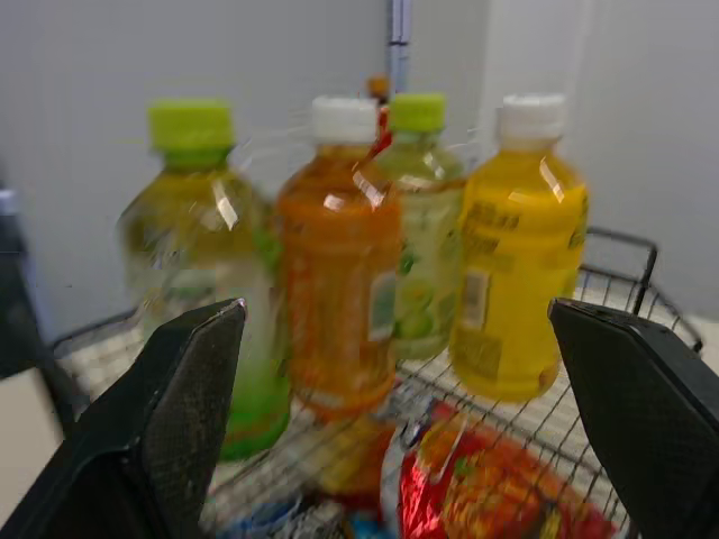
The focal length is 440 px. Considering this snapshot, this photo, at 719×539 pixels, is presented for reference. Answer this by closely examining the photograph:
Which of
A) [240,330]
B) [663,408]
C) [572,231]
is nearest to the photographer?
[663,408]

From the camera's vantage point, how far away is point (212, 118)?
0.17 meters

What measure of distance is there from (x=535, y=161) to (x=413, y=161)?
2.48 inches

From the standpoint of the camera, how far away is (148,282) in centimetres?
16.7

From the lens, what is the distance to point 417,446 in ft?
0.87

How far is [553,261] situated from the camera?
214mm

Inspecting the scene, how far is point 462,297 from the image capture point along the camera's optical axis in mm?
251

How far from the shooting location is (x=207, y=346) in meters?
0.08

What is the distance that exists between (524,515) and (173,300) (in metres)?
0.21

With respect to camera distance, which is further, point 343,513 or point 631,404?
point 343,513

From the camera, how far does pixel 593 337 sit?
3.33 inches

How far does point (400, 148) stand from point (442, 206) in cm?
4.5

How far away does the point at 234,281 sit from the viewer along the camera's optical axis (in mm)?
175

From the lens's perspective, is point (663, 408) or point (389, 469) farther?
point (389, 469)

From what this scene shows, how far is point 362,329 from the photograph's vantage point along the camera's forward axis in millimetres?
213

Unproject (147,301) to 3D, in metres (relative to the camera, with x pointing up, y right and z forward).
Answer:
(-0.012, -0.082, 0.169)

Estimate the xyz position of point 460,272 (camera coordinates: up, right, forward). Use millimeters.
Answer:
(-1, 55, 250)

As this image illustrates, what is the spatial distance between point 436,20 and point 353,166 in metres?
0.74

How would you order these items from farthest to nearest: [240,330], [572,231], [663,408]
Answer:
[572,231], [240,330], [663,408]

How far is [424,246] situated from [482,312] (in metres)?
0.05

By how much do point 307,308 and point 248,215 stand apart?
0.178 ft

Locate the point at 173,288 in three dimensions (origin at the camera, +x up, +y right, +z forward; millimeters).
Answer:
(-7, -71, 166)

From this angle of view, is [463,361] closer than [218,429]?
No
